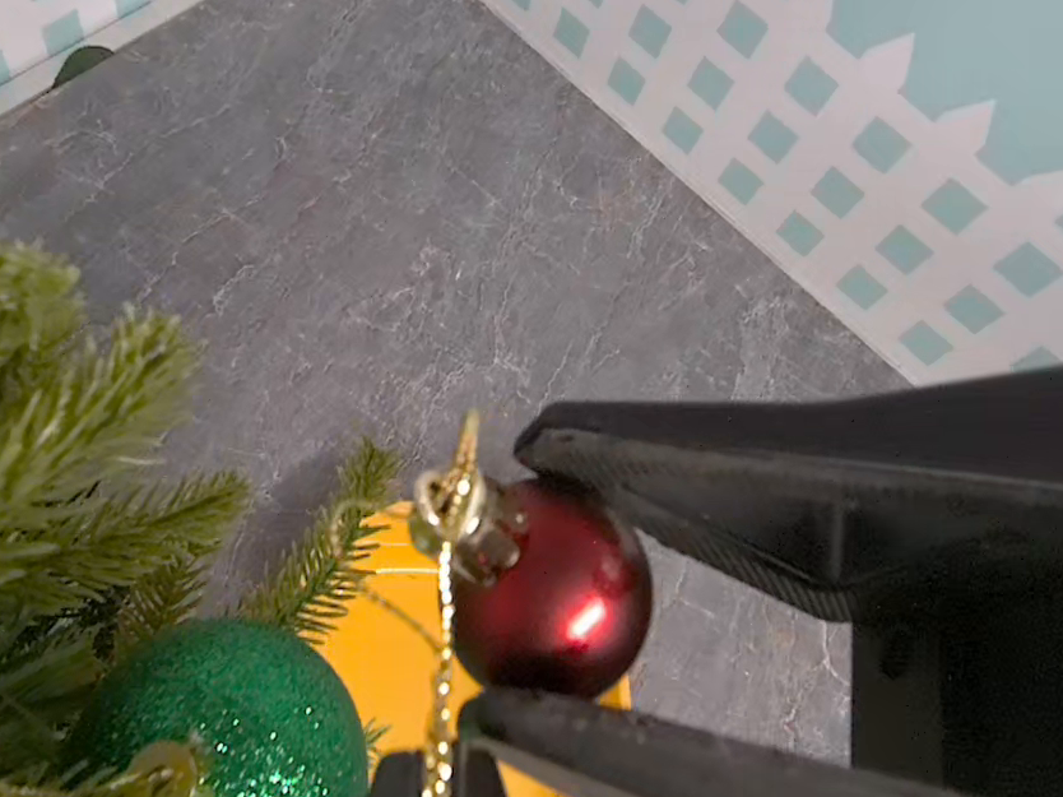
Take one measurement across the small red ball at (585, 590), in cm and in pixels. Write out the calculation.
Real size ≈ 2.1 cm
Endpoints: (492, 579), (651, 599)
Size in pixels = √((651 − 492)² + (599 − 579)²) = 160 px
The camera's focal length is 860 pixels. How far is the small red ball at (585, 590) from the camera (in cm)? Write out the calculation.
Depth = focal length × real size ÷ size in pixels = 860 × 2.1 ÷ 160 = 11.3 cm
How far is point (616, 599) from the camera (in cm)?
11.0
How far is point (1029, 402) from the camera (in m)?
0.094
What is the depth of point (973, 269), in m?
0.589
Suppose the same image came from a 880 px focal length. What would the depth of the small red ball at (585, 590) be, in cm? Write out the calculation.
Depth = focal length × real size ÷ size in pixels = 880 × 2.1 ÷ 160 = 11.6 cm
